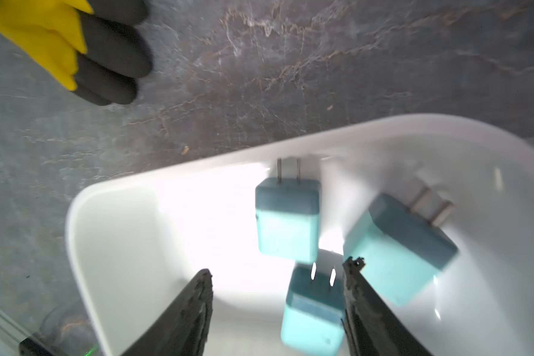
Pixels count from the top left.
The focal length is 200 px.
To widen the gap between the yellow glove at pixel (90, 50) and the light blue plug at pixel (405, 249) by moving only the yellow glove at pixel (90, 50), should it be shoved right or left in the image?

Left

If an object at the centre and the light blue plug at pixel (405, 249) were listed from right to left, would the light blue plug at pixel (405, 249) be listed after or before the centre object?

Before

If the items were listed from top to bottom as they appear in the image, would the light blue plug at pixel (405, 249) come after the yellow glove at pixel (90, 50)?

Yes

